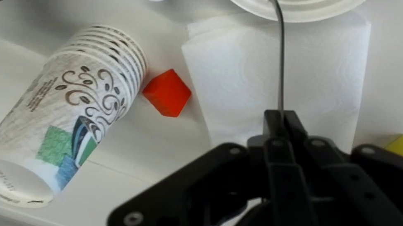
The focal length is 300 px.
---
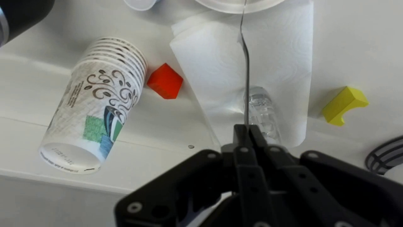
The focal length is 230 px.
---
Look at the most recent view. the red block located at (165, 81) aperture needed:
5.0 centimetres
